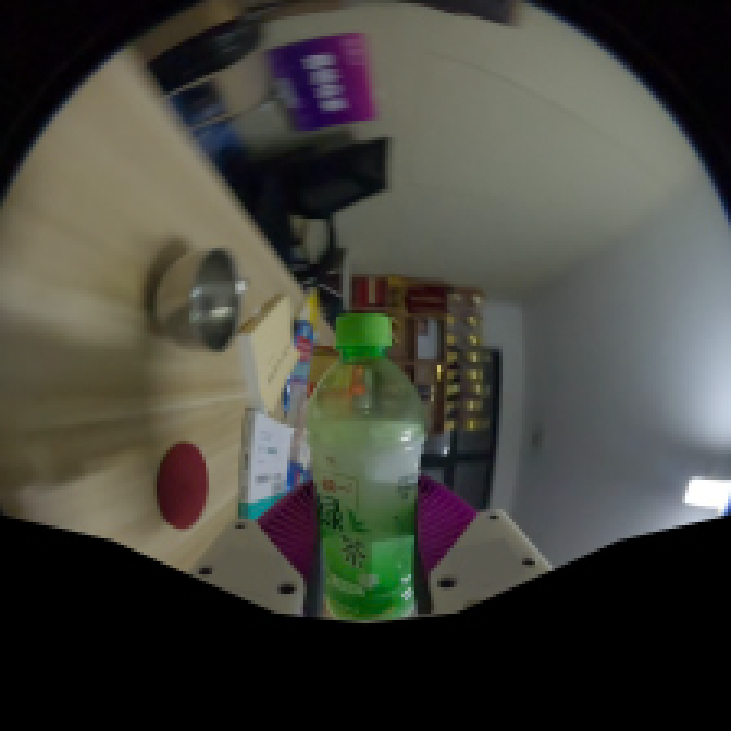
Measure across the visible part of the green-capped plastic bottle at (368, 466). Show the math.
True span ≈ 4.1 cm
Endpoints: (314, 466), (419, 466)
Span in pixels = 419 - 314 = 105 px
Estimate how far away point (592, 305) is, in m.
1.99
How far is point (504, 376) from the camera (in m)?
3.42
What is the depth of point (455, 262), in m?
2.64
